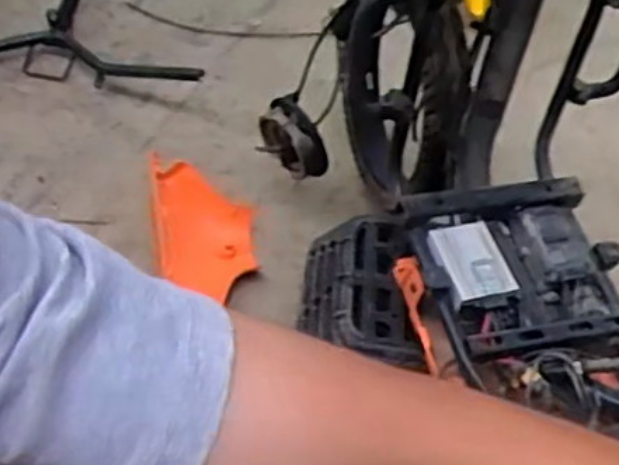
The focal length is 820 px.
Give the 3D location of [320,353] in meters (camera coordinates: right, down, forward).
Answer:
(0.004, 0.044, 0.299)

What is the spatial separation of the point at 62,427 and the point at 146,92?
1.112 metres

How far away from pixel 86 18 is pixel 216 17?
0.222 m

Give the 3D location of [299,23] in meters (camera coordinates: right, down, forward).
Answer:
(-0.017, -0.357, 1.401)

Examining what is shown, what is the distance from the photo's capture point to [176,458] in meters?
0.261

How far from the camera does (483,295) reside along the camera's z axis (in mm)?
869

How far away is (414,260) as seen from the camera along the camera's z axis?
0.921 meters

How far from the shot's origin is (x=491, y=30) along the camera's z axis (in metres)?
0.833

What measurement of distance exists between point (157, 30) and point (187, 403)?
124.1 centimetres

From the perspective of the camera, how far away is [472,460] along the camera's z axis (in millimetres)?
281

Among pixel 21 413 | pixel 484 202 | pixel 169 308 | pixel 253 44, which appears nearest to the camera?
pixel 21 413

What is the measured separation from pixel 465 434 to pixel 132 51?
122.9cm

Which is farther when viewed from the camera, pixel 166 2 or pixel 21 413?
pixel 166 2

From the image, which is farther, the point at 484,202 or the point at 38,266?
the point at 484,202

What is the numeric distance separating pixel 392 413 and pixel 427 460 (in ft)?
0.064

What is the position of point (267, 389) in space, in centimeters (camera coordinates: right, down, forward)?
(-1.5, 5.4, 28.3)

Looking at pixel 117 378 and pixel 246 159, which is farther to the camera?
pixel 246 159

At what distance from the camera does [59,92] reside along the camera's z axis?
1.310 m

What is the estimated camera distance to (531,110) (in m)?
1.481

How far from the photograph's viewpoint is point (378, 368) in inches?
11.86

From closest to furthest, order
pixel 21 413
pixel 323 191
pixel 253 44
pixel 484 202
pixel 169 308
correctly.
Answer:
pixel 21 413
pixel 169 308
pixel 484 202
pixel 323 191
pixel 253 44

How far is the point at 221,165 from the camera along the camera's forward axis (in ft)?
4.245

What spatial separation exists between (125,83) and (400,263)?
0.613m
